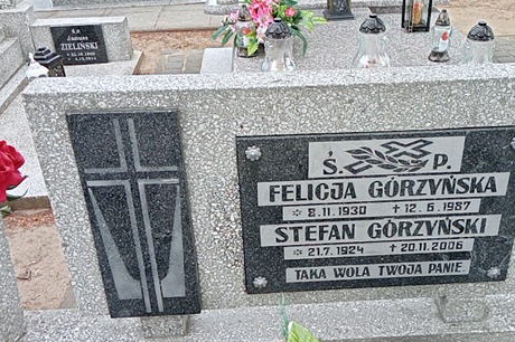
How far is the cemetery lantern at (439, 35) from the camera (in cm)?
273.2
